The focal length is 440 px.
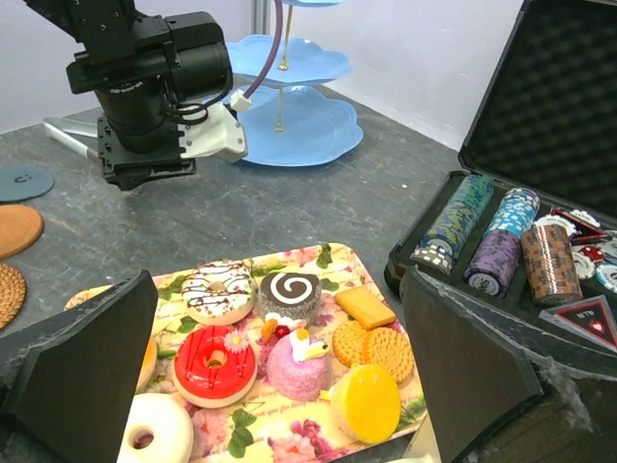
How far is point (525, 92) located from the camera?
0.520m

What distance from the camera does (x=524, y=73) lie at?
51.3 centimetres

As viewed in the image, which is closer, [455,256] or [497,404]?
[497,404]

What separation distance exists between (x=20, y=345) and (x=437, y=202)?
1.565 ft

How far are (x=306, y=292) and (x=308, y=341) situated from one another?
53 mm

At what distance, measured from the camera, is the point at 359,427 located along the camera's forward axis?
12.53 inches

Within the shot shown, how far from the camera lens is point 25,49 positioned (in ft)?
2.177

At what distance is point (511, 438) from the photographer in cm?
8.2

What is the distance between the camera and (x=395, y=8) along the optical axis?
28.40 inches

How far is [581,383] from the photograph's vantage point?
6.3 cm

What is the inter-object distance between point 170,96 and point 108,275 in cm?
19.4

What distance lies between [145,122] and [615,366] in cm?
40.5

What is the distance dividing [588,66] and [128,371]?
547 millimetres

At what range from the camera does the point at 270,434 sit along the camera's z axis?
1.105 ft

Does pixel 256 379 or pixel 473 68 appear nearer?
pixel 256 379

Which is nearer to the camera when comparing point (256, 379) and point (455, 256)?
point (256, 379)

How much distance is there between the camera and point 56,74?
71.6 cm

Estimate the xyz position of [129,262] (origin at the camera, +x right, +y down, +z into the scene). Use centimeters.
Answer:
(-19.3, 3.4, 45.9)

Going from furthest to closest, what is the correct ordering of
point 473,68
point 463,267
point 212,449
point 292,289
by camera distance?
point 473,68 > point 463,267 > point 292,289 > point 212,449

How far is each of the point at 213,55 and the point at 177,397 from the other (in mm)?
291

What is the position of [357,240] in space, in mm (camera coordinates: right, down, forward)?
(57, 11, 524)

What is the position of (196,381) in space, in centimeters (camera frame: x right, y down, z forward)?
(-8.7, 11.6, 33.2)

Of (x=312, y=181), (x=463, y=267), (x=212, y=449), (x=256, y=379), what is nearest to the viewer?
(x=212, y=449)
